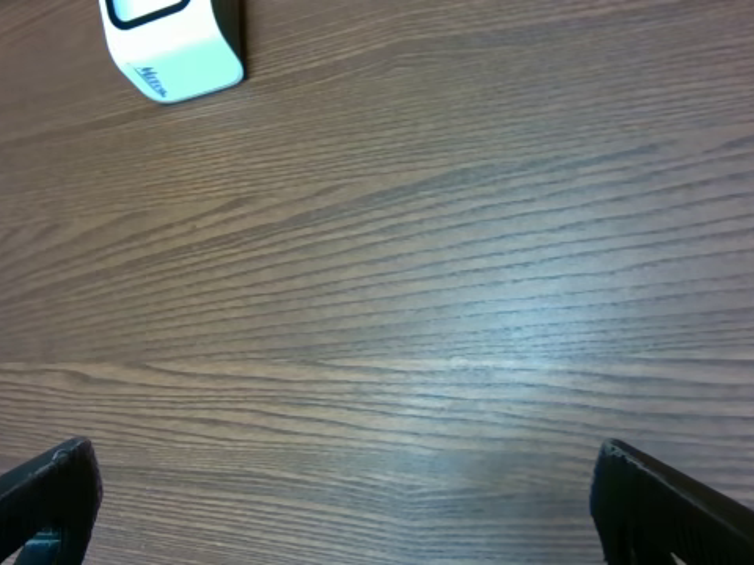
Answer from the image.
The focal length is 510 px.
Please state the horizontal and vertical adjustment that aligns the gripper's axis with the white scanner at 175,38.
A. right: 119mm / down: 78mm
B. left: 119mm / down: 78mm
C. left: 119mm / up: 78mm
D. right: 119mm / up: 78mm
C.
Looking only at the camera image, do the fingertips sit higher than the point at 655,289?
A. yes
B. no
B.
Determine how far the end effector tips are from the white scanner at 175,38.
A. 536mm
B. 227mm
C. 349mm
C.
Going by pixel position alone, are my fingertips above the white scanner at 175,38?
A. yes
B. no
B.
